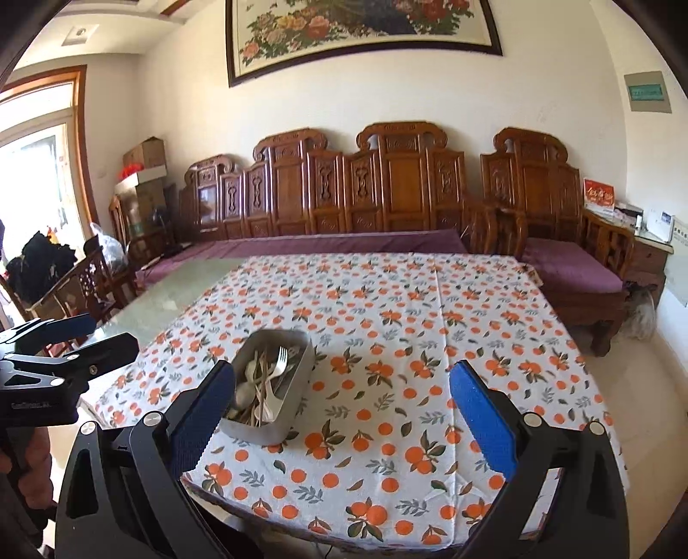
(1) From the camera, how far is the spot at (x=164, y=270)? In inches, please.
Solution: Relative to the camera, the spot at (x=164, y=270) sits at a depth of 53.7 inches.
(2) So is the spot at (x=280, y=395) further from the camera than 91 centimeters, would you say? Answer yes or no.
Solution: No.
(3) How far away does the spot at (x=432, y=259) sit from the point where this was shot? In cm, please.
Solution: The spot at (x=432, y=259) sits 80.9 centimeters from the camera.
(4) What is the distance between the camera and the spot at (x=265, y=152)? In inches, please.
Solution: Measured from the camera, the spot at (x=265, y=152) is 59.7 inches away.
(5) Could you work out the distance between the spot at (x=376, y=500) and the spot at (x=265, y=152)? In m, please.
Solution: The actual distance between the spot at (x=376, y=500) and the spot at (x=265, y=152) is close to 1.808 meters.
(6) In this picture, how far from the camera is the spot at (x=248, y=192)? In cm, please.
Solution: From where the picture was taken, the spot at (x=248, y=192) is about 164.1 centimeters away.
